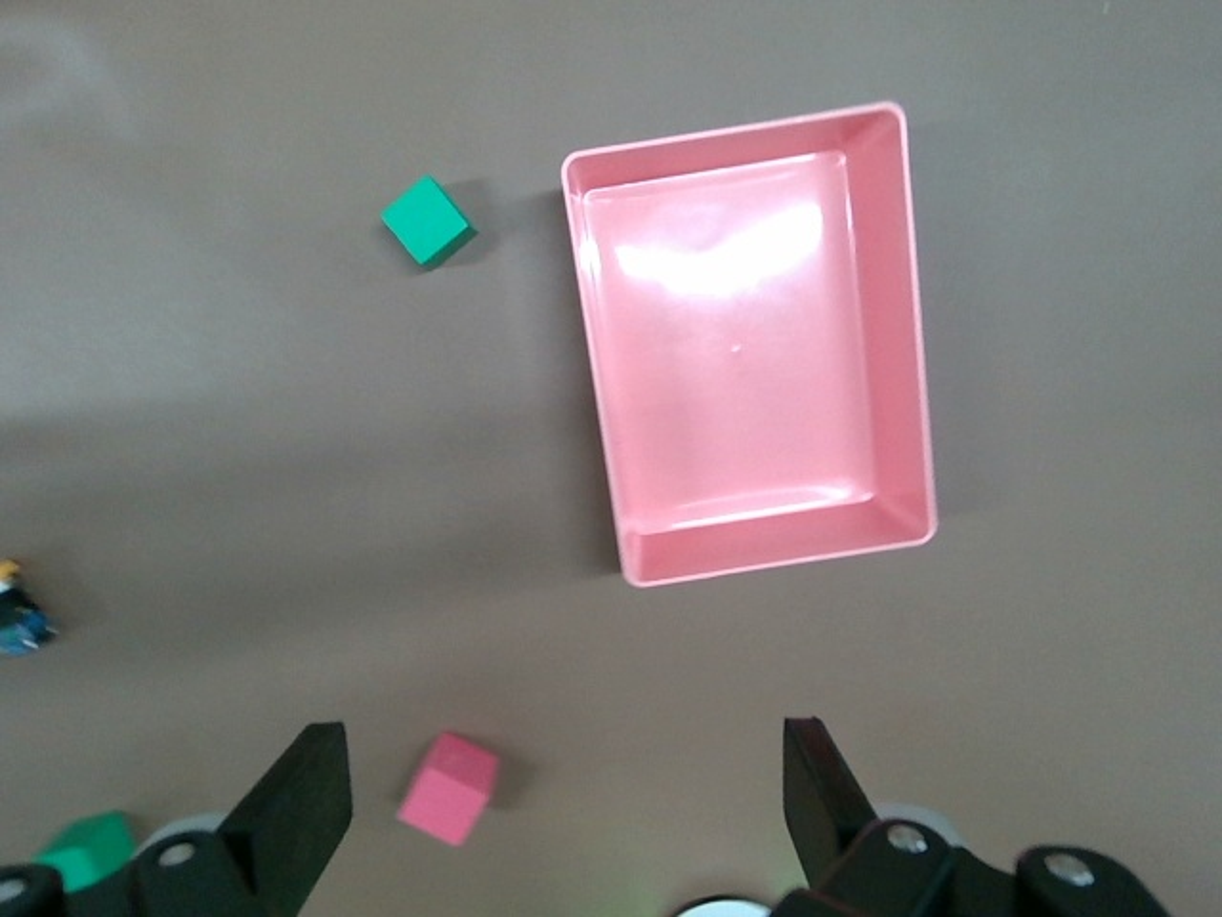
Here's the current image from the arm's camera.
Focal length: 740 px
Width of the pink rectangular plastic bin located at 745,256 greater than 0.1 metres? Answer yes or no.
Yes.
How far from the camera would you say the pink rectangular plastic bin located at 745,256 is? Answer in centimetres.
61.5 centimetres.
